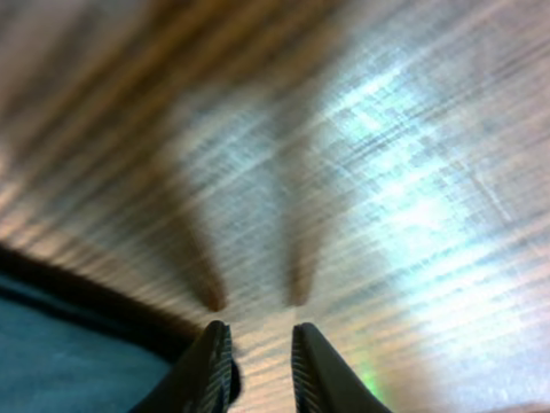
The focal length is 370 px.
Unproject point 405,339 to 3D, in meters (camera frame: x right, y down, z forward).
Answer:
(0.043, 0.043, 0.123)

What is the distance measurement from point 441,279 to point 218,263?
0.058 metres

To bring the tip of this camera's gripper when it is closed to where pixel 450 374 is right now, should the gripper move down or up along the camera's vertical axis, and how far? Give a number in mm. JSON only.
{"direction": "down", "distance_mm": 33}

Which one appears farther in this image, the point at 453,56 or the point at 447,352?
the point at 447,352

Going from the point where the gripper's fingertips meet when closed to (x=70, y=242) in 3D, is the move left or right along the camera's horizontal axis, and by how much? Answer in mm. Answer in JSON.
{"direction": "left", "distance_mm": 39}

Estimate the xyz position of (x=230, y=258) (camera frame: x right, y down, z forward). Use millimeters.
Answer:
(-10, 12, 85)

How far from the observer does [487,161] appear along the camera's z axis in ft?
0.228

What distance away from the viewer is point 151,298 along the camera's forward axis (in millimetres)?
94

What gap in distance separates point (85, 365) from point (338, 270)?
0.097 metres

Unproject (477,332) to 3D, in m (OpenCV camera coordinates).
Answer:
(0.066, 0.041, 0.124)

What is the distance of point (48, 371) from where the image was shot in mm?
127

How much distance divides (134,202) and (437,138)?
0.183 feet

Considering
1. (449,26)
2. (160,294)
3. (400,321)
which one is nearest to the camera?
(449,26)

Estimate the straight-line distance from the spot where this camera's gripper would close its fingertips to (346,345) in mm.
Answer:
42

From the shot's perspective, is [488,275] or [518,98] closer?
[518,98]

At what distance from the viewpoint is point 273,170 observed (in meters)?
0.067

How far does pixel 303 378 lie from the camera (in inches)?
3.34

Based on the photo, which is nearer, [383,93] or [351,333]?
[383,93]

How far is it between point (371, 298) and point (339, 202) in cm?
4.1

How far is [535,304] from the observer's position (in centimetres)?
11.2

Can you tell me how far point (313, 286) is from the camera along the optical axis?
9.5 cm

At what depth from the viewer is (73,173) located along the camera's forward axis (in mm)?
63

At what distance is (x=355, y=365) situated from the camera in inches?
5.35

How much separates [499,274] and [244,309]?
0.221 feet

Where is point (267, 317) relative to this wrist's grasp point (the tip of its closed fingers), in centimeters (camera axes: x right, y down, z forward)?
(0.2, -0.3, 1.1)

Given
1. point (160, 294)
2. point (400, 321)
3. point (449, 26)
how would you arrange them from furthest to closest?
point (400, 321) > point (160, 294) > point (449, 26)
